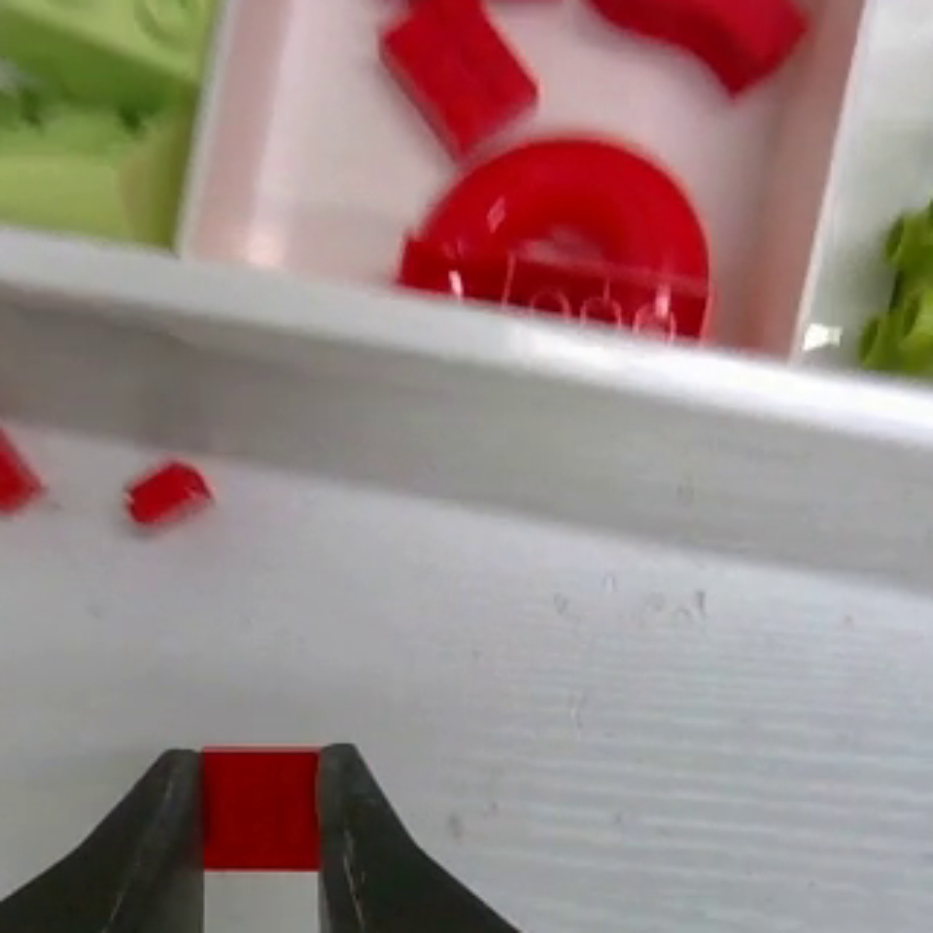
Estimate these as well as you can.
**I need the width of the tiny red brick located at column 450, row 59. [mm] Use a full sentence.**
Edge to edge, the tiny red brick located at column 450, row 59 spans 17 millimetres.

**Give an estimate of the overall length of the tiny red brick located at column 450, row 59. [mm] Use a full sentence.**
From one end to the other, the tiny red brick located at column 450, row 59 is roughly 24 millimetres.

